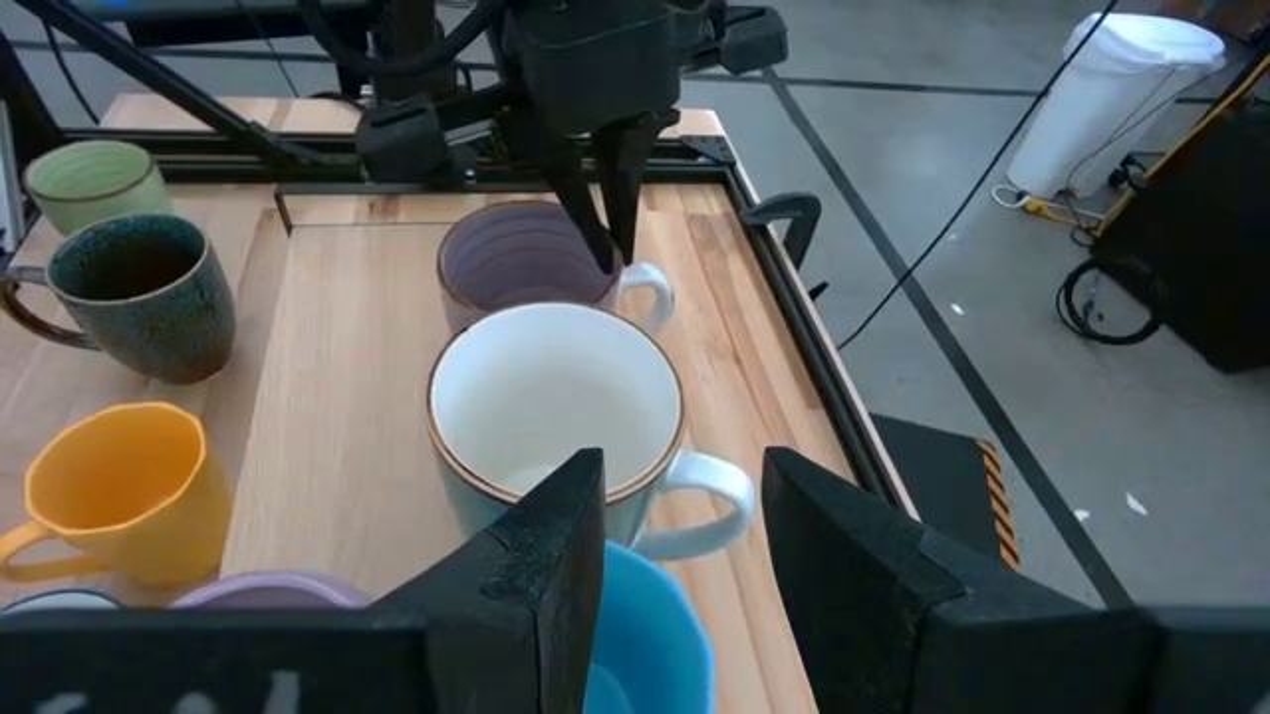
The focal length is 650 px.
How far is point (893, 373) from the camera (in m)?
1.77
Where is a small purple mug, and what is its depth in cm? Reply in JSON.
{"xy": [266, 588], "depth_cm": 20.8}
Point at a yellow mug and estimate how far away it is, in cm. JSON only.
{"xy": [126, 478], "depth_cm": 41.9}
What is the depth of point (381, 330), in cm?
39.9
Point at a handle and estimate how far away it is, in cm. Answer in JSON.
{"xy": [32, 532], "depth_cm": 35.5}
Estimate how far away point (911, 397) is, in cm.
172.4
